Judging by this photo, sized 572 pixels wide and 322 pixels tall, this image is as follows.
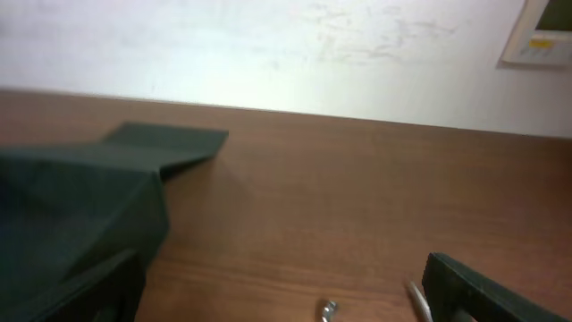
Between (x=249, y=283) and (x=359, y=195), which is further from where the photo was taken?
(x=359, y=195)

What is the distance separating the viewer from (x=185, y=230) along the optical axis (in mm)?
332

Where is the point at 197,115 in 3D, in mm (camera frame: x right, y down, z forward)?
(-175, -90, 595)

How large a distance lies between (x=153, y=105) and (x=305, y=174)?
393mm

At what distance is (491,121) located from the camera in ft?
1.953

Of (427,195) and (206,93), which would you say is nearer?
(427,195)

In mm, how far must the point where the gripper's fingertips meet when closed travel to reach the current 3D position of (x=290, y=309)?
192

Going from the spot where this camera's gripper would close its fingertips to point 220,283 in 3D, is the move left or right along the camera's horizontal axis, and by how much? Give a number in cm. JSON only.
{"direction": "left", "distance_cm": 6.0}

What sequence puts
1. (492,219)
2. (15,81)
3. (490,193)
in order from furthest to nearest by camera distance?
1. (15,81)
2. (490,193)
3. (492,219)

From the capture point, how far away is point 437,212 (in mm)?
383

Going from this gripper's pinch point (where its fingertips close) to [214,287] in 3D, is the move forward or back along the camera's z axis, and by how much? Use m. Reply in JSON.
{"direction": "forward", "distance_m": 0.178}

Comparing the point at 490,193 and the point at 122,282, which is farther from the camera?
the point at 490,193

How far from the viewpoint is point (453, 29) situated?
0.510 m

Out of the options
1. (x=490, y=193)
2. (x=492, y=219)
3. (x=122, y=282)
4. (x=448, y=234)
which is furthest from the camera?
(x=490, y=193)

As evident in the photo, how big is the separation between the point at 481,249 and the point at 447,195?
99mm

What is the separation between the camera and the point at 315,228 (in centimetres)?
34.5

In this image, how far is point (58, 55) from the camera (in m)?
0.613

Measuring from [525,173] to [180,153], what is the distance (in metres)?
0.568

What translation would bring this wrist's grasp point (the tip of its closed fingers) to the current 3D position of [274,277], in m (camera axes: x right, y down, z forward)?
(-0.008, 0.082, 0.191)

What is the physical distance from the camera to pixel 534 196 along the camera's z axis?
424 mm

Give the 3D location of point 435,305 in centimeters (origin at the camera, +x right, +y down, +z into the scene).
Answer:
(4.6, 4.4, 8.8)

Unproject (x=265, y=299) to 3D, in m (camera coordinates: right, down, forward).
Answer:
(-0.016, 0.128, 0.266)

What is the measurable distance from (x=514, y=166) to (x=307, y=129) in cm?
36.6

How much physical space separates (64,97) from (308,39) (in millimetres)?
549

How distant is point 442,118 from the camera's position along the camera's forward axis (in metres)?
0.604

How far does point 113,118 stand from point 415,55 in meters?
0.595

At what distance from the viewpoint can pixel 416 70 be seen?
559mm
